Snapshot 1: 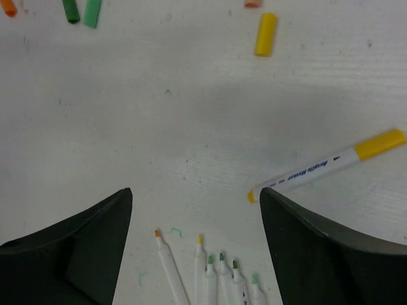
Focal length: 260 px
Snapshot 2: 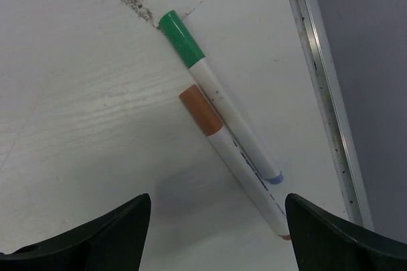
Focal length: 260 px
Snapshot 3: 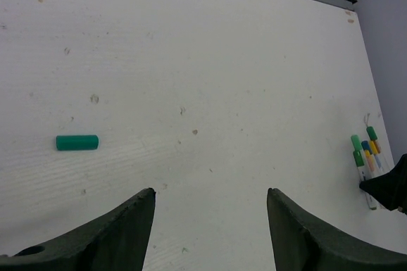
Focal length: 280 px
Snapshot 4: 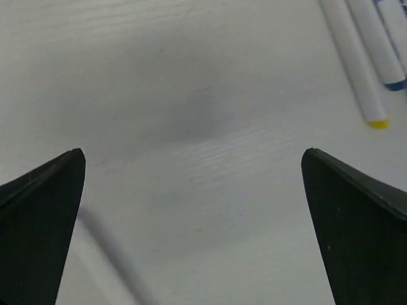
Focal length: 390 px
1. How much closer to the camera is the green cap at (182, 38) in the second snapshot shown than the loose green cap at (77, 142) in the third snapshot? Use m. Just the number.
0.073
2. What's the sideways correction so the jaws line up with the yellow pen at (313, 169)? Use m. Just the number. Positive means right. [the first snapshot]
0.095
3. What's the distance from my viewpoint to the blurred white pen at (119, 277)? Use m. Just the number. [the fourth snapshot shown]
0.236
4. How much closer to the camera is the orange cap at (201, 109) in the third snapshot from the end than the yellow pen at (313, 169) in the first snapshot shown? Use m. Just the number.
0.052
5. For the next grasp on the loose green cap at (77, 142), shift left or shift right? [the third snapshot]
left
